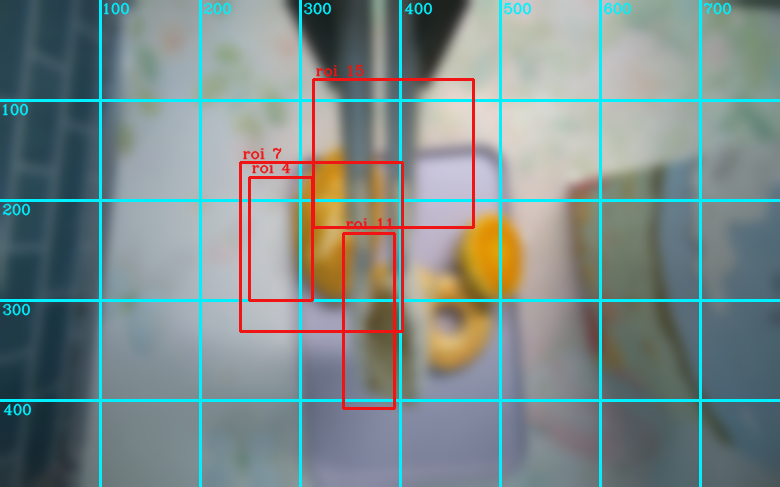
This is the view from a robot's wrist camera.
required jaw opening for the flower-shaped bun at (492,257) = 7 centimeters
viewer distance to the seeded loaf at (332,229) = 29 centimeters
